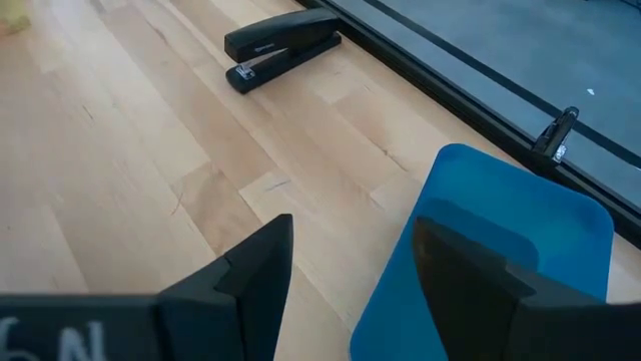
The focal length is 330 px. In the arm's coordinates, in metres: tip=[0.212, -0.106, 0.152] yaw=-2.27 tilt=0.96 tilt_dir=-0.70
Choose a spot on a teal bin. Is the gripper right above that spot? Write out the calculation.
Teal bin: at (546, 226)
Where the gripper would land: (334, 326)
Gap right in the picture ≈ 0.177 m
Gap up in the picture ≈ 0.072 m
Picture right, in the arm's axes = (cos(yaw), sin(yaw)) = (cos(-2.27), sin(-2.27)) = (-0.644, -0.765)
Picture up, in the arm's axes = (-sin(yaw), cos(yaw)) = (0.765, -0.644)
Move = gap right * picture right + gap up * picture up = 0.177 * (-0.644, -0.765) + 0.072 * (0.765, -0.644) = (-0.059, -0.182) m
New position = tip + move = (0.212, -0.106) + (-0.059, -0.182) = (0.153, -0.288) m
Length of the move = sqrt((-0.059)^2 + (-0.182)^2) = 0.191 m
Lined up (within 0.02 m)? 0.191 >= 0.02, so no
